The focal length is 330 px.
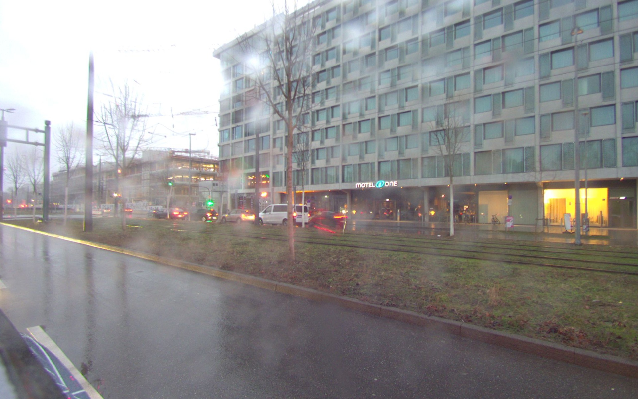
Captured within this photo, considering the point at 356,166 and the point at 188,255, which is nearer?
the point at 188,255

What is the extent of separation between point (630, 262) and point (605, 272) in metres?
2.21

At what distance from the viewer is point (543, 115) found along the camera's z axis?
102 ft

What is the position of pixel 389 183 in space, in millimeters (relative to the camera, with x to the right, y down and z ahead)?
(9351, -1765, 41026)

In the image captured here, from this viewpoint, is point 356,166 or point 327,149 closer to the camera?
point 356,166

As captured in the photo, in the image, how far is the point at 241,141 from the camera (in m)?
64.9

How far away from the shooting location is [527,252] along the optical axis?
31.9 feet

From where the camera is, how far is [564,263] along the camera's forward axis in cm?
767

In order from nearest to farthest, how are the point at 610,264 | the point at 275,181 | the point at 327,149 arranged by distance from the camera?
the point at 610,264 < the point at 327,149 < the point at 275,181

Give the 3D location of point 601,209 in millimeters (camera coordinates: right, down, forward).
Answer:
(25709, 1021, 29672)

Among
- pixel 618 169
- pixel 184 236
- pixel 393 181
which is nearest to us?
pixel 184 236

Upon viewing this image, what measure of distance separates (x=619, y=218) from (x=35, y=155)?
164 ft

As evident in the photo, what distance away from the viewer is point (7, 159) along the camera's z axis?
3388 cm

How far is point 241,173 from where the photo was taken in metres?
64.6

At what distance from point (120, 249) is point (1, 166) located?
133ft

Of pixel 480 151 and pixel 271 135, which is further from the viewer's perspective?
pixel 271 135

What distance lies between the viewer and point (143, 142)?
14739mm

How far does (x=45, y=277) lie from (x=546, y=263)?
10857 millimetres

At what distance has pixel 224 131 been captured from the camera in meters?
69.3

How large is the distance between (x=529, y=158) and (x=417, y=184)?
11281mm

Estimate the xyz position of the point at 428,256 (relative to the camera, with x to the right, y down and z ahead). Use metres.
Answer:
(2.90, 1.45, 8.43)

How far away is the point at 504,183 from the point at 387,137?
14.2 metres

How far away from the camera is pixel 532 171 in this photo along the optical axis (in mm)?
31476
